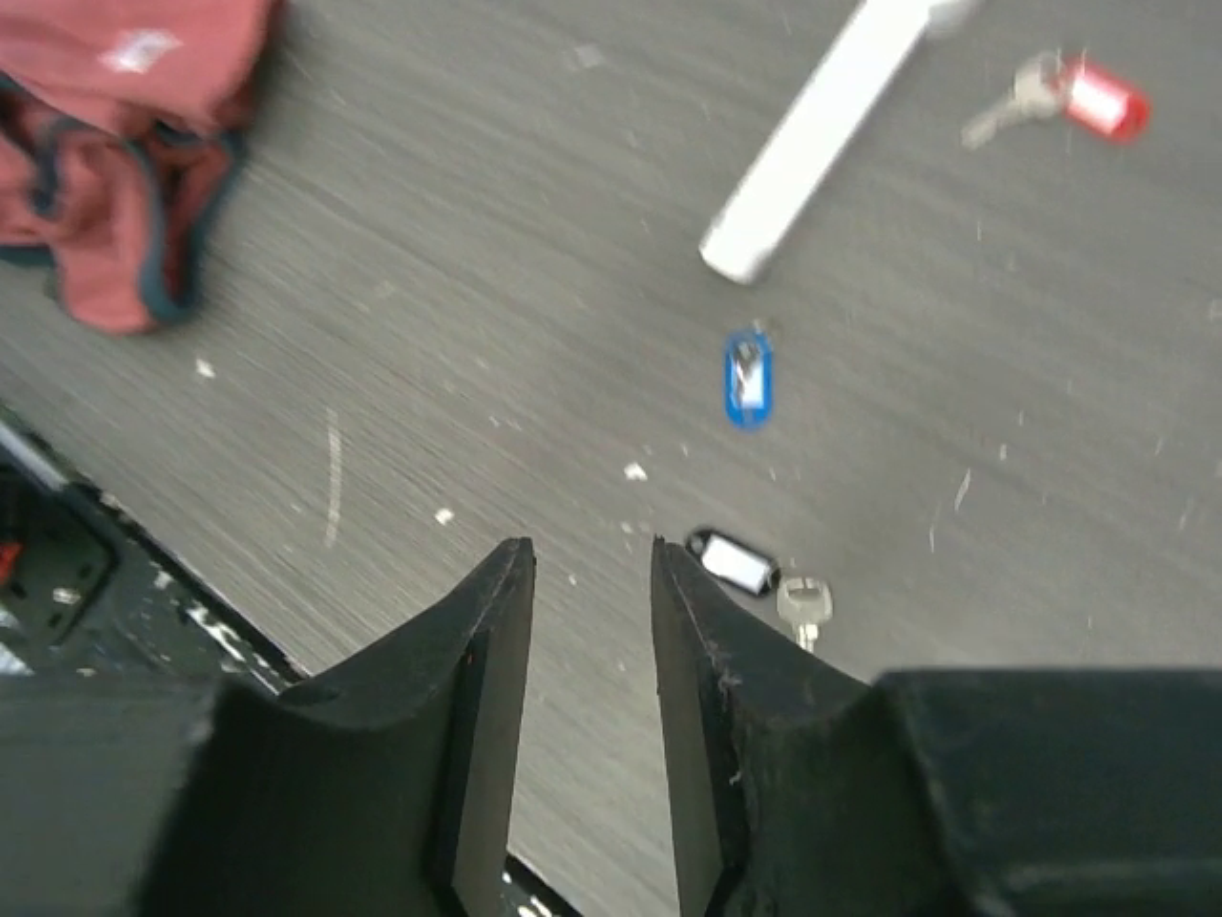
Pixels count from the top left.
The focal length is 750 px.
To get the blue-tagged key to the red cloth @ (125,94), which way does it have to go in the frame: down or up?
up
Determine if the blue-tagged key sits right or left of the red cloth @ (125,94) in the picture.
right
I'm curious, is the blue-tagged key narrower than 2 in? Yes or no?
yes
